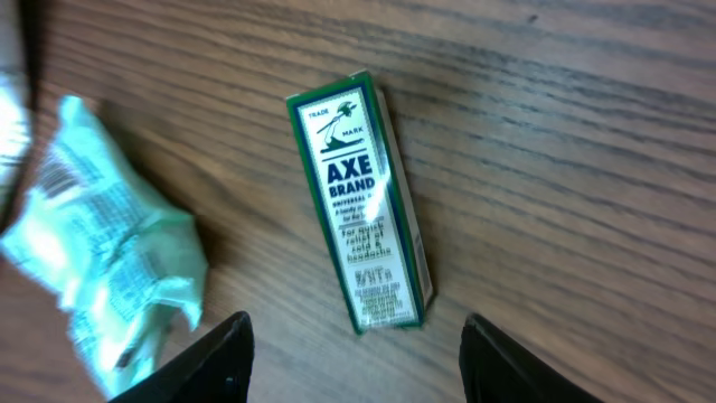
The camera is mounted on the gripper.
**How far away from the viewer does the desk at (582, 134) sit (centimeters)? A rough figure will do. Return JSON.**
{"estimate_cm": 13}

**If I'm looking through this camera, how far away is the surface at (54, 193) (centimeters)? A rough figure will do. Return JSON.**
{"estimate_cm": 14}

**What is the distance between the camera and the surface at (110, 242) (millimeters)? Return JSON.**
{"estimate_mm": 136}

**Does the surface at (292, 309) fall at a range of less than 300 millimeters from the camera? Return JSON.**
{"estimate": true}

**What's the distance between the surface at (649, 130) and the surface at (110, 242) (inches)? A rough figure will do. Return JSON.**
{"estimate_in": 8}

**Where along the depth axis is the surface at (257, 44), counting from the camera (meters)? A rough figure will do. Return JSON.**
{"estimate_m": 0.15}

